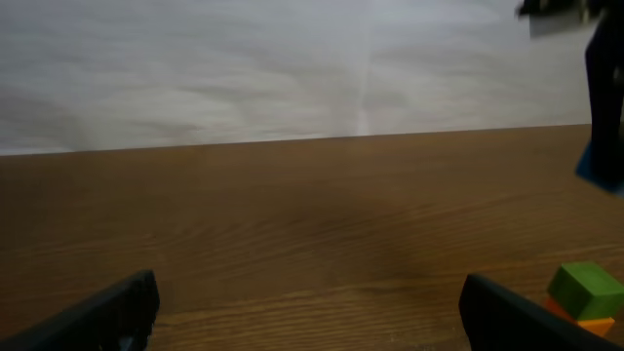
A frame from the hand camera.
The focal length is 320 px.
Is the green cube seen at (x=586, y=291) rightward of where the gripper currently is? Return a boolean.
true
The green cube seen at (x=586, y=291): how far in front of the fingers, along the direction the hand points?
The fingertips would draw level with the green cube seen at (x=586, y=291) after a forward move of 96 millimeters.
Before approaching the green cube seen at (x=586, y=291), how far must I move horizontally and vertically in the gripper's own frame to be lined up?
To center the green cube seen at (x=586, y=291) on the tool axis, the gripper moves 183 millimeters right and 89 millimeters down.
